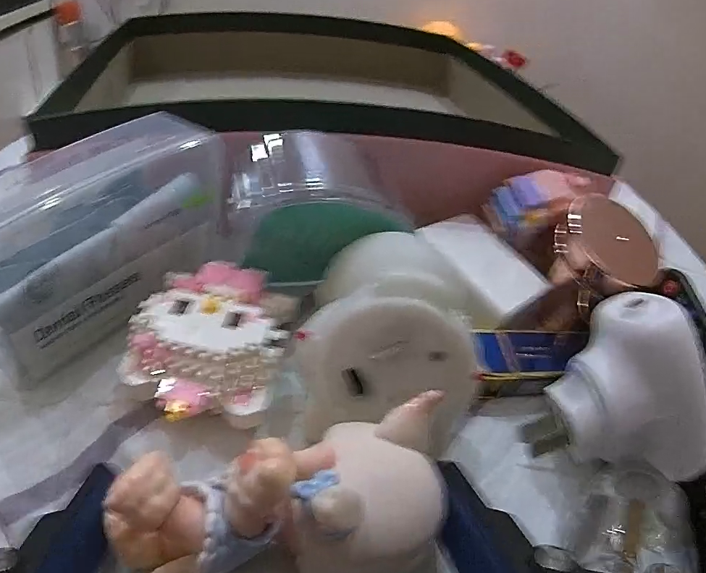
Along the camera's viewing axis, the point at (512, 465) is 127 mm out.
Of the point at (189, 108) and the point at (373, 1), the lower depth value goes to the point at (189, 108).
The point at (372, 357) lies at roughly 103 mm from the camera.
